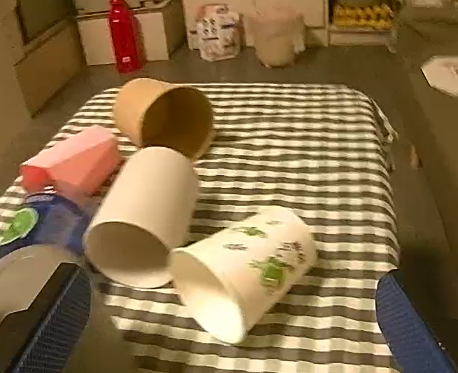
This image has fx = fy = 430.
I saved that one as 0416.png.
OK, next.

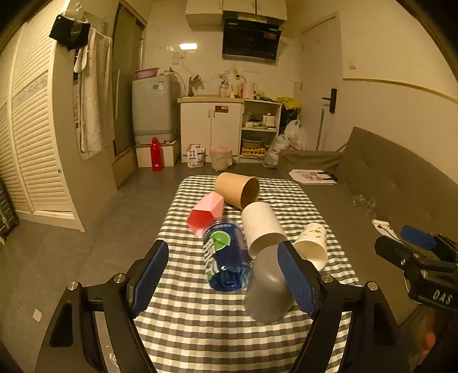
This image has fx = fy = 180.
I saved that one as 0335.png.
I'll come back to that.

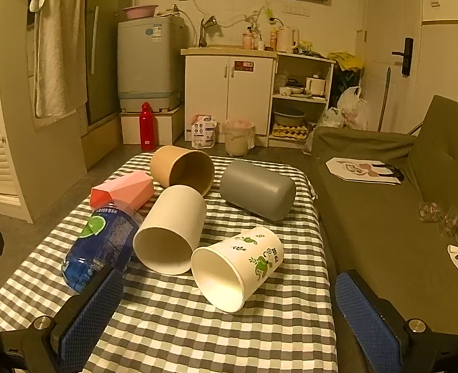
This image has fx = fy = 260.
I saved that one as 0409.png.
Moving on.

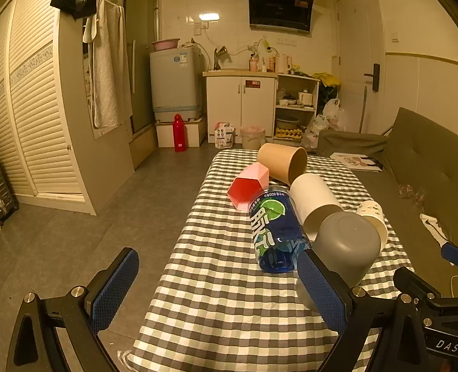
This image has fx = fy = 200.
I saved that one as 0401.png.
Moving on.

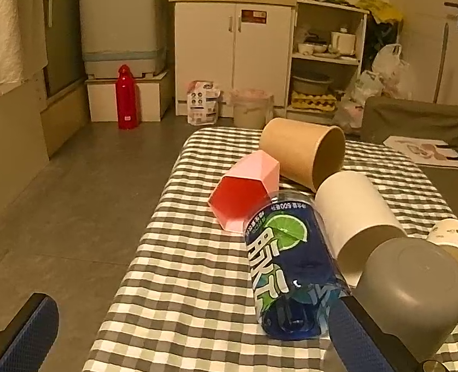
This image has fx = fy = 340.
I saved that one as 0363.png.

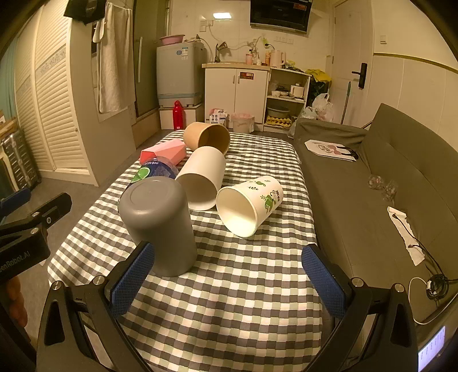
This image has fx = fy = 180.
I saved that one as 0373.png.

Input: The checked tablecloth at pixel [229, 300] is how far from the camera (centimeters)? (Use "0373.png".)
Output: It's roughly 16.8 centimeters from the lens.
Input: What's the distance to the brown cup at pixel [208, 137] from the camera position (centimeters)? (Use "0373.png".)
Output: 41.6 centimeters.
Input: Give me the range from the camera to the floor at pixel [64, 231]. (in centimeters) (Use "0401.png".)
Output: Its depth is about 90.1 centimeters.
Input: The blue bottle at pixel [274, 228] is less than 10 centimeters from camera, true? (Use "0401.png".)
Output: No
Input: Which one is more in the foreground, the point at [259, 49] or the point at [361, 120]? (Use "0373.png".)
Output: Going with the point at [361, 120].
